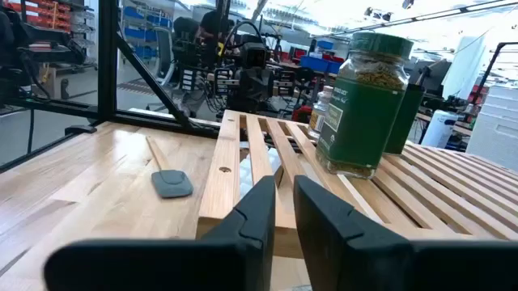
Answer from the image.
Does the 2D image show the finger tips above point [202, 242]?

Yes.

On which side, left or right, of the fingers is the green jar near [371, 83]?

Right.

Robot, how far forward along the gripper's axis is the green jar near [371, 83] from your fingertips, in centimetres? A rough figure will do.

10 cm.

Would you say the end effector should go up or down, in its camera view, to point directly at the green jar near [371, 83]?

Up.

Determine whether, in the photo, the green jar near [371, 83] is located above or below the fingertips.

Above.

